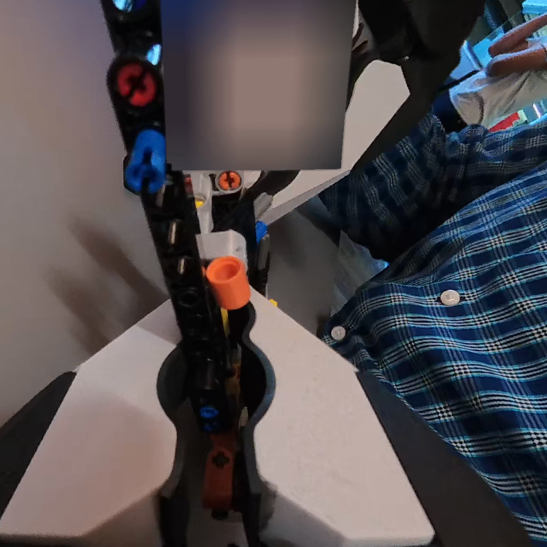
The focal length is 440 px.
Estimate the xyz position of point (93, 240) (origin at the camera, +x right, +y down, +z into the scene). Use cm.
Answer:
(-8.3, -1.4, 19.4)

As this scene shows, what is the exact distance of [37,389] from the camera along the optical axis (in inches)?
5.31

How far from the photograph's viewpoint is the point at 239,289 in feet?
0.286

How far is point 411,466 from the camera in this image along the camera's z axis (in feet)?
0.241

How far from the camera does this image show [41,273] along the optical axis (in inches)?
6.35

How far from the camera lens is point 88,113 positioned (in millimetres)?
242

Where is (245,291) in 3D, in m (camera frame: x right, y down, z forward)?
(-0.006, 0.004, 0.089)

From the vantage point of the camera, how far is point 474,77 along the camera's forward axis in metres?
2.050

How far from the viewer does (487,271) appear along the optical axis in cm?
28.9

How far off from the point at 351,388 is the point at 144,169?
0.059 m

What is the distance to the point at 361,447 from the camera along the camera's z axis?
0.076 m

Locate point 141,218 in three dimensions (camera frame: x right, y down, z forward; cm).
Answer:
(-7.2, -2.8, 23.1)

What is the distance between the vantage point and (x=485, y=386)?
22.8 cm
